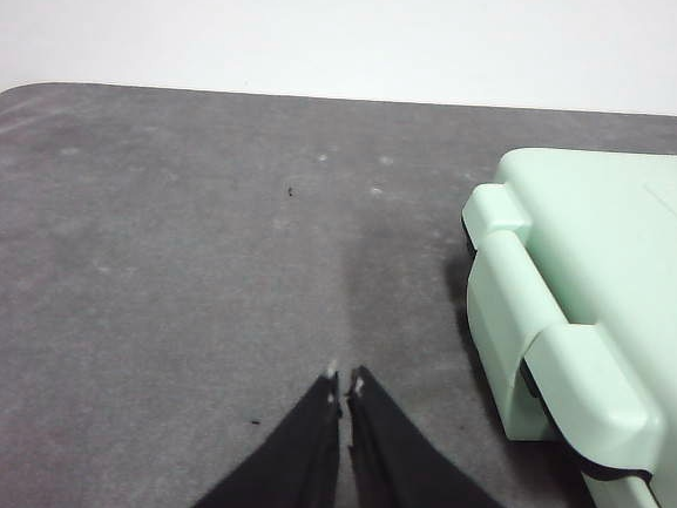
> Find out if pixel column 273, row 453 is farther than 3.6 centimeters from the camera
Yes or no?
yes
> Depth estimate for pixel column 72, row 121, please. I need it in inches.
22.0 inches
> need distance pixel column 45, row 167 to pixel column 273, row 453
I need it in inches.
18.1 inches
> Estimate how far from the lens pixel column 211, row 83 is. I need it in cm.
66.9 centimeters
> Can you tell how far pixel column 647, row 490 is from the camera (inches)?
6.8 inches
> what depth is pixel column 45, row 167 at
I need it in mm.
462 millimeters
